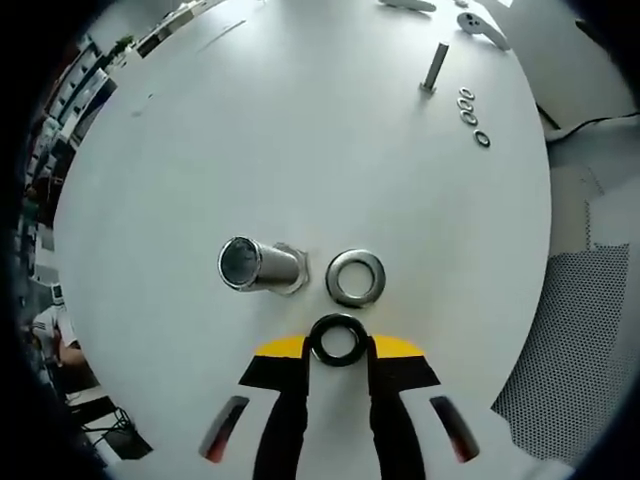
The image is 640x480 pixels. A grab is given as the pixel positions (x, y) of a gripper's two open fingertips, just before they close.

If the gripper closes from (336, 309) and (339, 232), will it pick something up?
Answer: No

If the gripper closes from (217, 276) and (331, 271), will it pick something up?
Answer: Yes

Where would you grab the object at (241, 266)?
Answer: [[214, 273], [335, 266]]

